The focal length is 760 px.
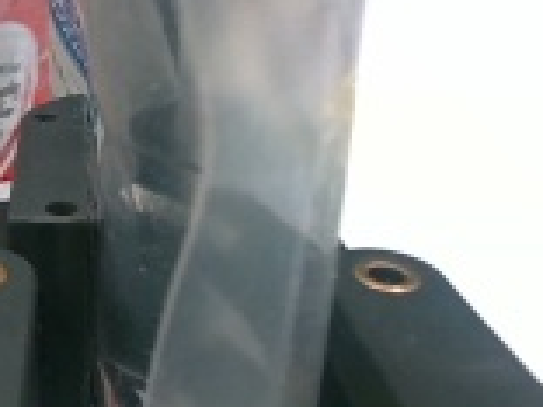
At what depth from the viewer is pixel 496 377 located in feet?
0.223

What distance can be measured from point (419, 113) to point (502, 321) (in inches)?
6.43

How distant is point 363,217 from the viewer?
0.399 m

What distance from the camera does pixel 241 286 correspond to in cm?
6.8

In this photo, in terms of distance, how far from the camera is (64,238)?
3.19 inches

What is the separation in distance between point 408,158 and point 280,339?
37.6 cm

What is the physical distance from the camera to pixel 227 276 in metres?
0.068

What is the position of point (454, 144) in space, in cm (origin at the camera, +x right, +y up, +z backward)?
(9.5, 3.2, -44.4)

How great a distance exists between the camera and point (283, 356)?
70mm

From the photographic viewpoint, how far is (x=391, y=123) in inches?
18.28

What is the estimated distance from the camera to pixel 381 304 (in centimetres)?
7.6

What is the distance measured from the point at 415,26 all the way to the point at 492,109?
0.115 metres

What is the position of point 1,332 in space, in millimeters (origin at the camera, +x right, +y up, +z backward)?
(-24, -12, -64)

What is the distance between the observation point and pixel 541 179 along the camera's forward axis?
1.365 feet

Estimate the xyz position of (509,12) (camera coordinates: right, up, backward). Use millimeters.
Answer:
(155, 129, -558)

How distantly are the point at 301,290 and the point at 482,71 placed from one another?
18.04 inches
